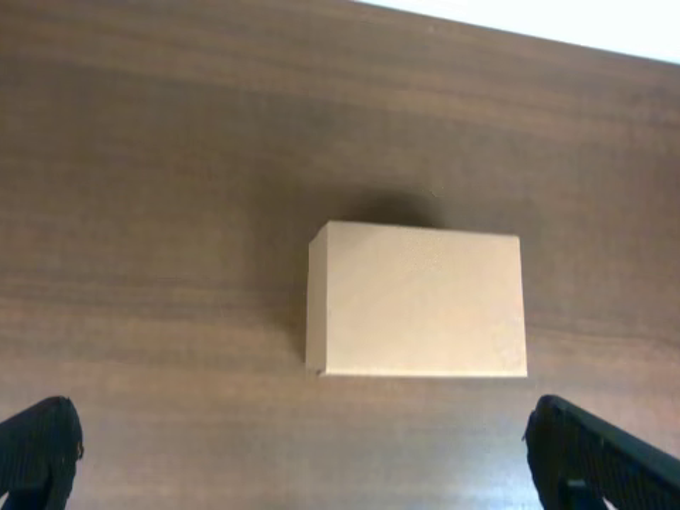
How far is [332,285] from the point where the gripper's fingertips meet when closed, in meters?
0.318

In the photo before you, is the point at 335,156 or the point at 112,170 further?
the point at 335,156

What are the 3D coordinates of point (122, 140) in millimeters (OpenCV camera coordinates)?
(-241, -126, 493)

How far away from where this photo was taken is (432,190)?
0.576 meters

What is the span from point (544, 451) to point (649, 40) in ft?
2.575

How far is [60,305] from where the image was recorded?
1.463ft

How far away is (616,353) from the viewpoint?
596 mm

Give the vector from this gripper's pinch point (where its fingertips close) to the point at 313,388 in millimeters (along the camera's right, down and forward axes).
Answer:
(-22, 110, 399)

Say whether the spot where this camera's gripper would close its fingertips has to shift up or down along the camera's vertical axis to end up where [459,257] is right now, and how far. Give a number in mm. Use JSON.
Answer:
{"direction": "up", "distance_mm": 32}

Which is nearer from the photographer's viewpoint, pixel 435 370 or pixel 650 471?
pixel 650 471

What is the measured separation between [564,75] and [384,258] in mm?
439

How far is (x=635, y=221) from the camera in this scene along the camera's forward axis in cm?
64.3

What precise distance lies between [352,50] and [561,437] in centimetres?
58.1

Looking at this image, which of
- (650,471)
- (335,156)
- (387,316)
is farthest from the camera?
(335,156)

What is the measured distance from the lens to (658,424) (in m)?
0.591

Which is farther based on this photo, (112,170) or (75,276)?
(112,170)

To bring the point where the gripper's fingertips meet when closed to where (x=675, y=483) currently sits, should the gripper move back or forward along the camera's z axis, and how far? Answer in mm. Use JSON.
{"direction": "back", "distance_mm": 32}

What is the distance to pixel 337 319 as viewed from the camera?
16.08 inches

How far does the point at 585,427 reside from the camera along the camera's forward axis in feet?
0.263

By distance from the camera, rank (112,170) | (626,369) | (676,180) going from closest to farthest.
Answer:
1. (112,170)
2. (626,369)
3. (676,180)

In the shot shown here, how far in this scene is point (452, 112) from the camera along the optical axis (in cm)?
60.5

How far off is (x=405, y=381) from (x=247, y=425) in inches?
7.10

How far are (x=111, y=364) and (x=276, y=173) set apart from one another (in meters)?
0.271

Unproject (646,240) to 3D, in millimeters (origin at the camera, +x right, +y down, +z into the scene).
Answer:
(412, -20, 642)

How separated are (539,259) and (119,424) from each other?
0.518 meters

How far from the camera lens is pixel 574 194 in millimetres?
627

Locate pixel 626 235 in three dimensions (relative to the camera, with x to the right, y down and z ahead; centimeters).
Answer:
(38.2, -2.5, 63.5)
